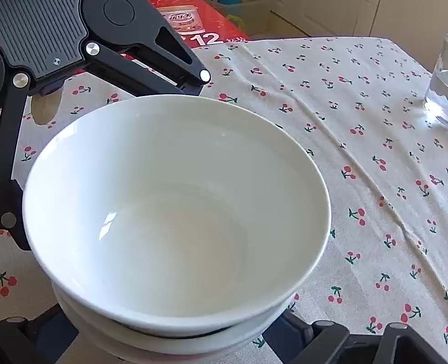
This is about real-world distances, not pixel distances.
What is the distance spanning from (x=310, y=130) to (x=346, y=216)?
9.1 cm

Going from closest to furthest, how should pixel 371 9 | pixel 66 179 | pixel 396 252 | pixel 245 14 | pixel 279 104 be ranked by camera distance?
pixel 66 179 → pixel 396 252 → pixel 279 104 → pixel 371 9 → pixel 245 14

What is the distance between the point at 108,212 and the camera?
13.6 centimetres

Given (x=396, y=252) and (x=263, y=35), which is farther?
(x=263, y=35)

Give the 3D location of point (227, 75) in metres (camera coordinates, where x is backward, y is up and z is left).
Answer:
(-0.333, 0.108, -0.006)

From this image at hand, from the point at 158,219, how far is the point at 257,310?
7.5 centimetres

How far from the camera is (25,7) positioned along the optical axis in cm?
12.2

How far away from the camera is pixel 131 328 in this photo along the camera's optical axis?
0.271 ft

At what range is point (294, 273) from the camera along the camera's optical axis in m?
0.097

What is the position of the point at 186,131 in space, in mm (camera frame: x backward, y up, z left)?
(-145, 22, 16)

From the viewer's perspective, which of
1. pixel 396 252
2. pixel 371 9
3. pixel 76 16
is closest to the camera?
pixel 76 16

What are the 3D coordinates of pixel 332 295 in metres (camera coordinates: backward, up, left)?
(-0.195, -0.068, -0.070)

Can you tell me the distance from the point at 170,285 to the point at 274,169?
6.2cm

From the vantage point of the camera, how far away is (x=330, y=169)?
0.266m

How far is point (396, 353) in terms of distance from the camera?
7.8cm

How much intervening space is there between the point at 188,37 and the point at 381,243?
0.368 m

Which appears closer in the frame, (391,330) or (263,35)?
(391,330)

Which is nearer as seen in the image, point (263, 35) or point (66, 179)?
point (66, 179)

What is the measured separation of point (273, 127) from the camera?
0.136m

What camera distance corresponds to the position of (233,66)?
1.137ft

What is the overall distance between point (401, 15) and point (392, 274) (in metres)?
1.191

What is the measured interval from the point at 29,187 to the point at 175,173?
2.71 inches

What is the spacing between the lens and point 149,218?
0.142 metres
